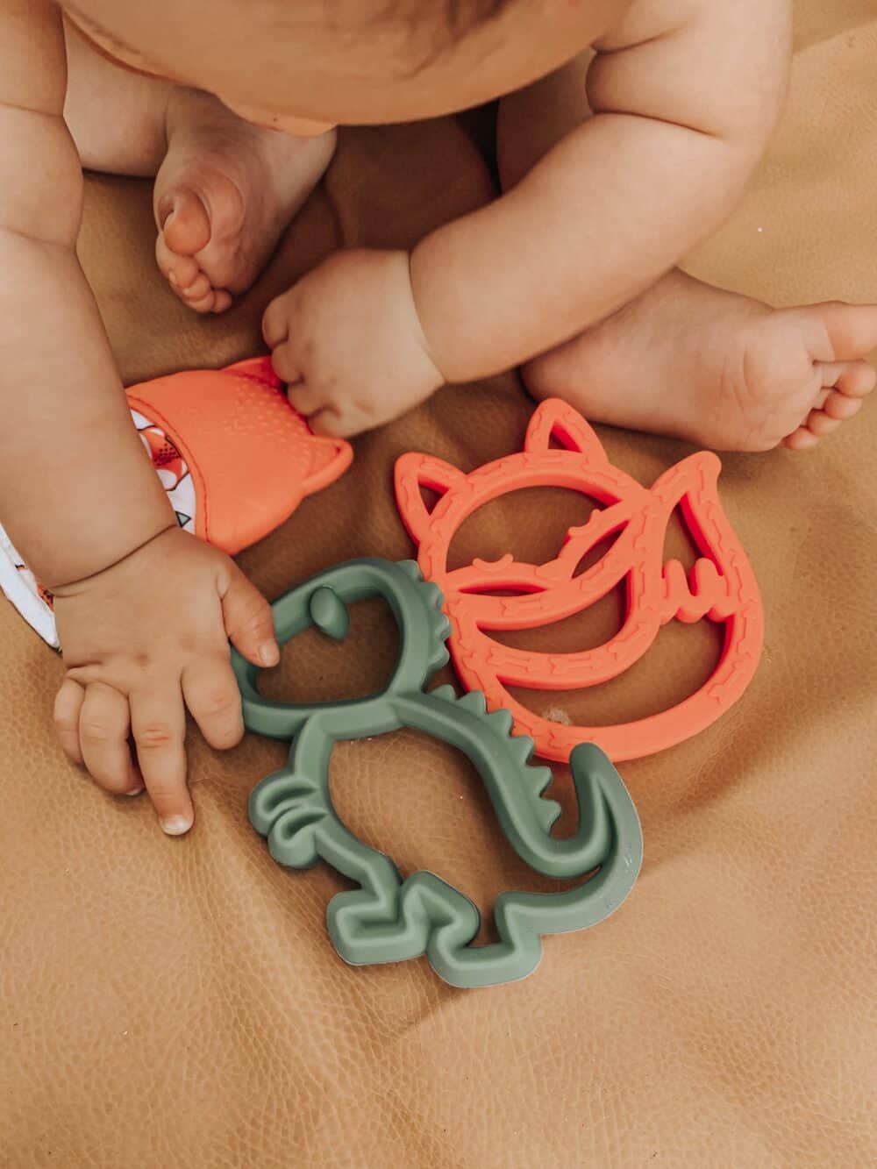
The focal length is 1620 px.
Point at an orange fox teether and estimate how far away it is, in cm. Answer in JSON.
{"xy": [574, 593], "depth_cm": 44.1}
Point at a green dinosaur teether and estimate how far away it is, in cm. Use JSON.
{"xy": [496, 762], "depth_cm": 39.7}
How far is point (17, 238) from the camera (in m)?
0.385
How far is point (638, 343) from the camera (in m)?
0.479
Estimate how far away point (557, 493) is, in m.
0.469
